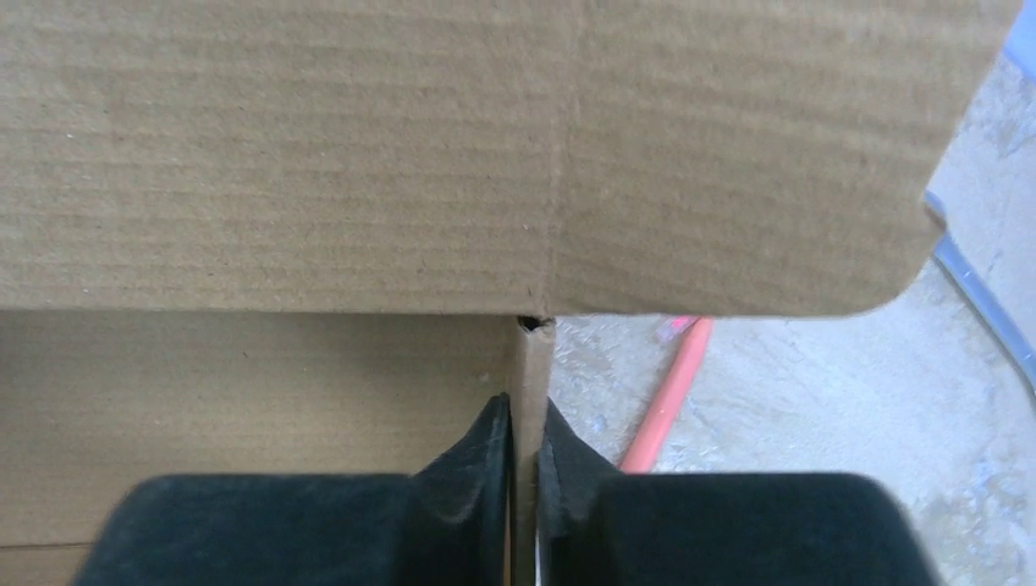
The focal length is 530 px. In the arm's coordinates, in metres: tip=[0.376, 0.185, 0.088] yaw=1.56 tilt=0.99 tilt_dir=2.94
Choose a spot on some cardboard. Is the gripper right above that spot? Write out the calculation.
Cardboard: at (753, 210)
Spot straight below the gripper: (473, 390)
Offset right in the image ≈ 0.016 m
Offset up in the image ≈ 0.029 m
Image right, in the arm's axes = (cos(yaw), sin(yaw)) = (cos(1.56), sin(1.56)) = (0.011, 1.000)
Image up, in the arm's axes = (-sin(yaw), cos(yaw)) = (-1.000, 0.011)
Move = offset right × image right + offset up × image up = 0.016 × (0.011, 1.000) + 0.029 × (-1.000, 0.011) = (-0.029, 0.016) m
Goal = tip + move = (0.376, 0.185) + (-0.029, 0.016) = (0.347, 0.201) m
Distance to move = √((-0.029)² + 0.016²) = 0.033 m
Lined up (within 0.02 m)? 0.033 ≥ 0.02, so no
